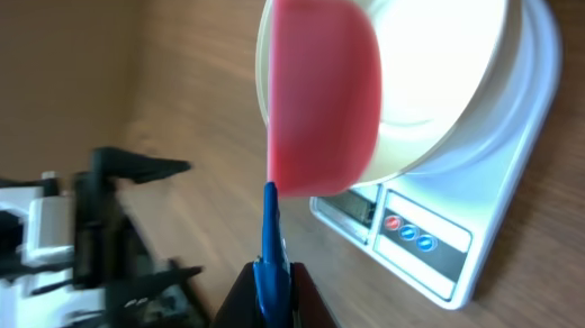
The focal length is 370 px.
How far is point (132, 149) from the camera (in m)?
0.879
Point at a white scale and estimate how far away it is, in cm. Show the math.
Pixel: (428, 235)
Endpoints: (379, 261), (560, 70)
Size in pixels = √((560 - 379)² + (261 - 70)²) = 263 px
Physical size ≈ 17.4 cm
Depth = focal length · physical size / size in pixels = 370 · 17.4 / 263 = 24.5 cm
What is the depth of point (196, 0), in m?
0.597
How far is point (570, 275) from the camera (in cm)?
20.2
